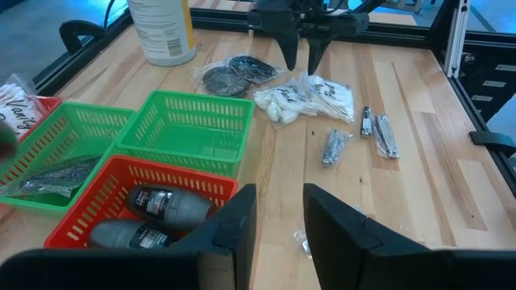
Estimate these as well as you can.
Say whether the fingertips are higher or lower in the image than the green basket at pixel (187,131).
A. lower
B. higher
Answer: A.
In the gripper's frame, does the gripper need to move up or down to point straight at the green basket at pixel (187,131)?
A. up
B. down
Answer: B.
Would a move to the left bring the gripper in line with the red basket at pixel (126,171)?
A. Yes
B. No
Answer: A.
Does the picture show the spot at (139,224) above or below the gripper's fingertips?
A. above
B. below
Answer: B.
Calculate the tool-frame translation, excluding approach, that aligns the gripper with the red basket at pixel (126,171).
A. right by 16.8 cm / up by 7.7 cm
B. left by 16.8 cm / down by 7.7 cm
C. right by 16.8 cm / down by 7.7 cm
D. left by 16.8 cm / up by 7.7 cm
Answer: B.
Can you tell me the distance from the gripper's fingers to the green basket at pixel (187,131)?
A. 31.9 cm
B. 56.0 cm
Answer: A.
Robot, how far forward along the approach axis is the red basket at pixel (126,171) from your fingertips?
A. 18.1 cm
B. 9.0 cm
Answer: A.
